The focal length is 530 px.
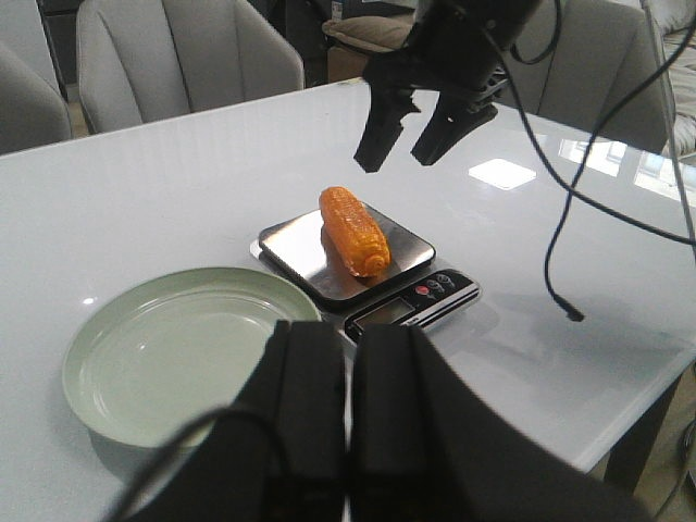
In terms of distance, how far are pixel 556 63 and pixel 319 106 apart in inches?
20.07

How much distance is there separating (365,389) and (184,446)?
28.4cm

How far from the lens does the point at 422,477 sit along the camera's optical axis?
0.076 metres

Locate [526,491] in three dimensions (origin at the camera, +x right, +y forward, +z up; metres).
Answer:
(0.021, 0.063, -0.030)

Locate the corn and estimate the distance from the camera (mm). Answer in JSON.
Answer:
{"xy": [353, 231], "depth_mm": 476}

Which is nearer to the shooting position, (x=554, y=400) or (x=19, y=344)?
(x=554, y=400)

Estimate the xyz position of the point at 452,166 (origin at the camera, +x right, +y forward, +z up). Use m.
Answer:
(0.149, 0.765, 0.100)

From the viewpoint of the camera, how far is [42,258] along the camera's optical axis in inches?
21.98

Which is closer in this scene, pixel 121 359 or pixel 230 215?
pixel 121 359

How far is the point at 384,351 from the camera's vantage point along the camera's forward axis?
0.103 m

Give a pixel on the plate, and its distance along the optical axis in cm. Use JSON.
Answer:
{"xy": [163, 348], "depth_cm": 44.1}

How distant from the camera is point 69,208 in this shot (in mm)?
644

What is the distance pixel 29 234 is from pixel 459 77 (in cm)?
49.6

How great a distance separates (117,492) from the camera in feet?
1.133

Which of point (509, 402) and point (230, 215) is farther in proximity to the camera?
point (230, 215)

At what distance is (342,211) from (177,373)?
202 millimetres

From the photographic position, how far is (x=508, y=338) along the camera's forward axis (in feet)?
1.555

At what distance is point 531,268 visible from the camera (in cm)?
56.4

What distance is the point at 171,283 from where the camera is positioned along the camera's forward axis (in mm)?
491
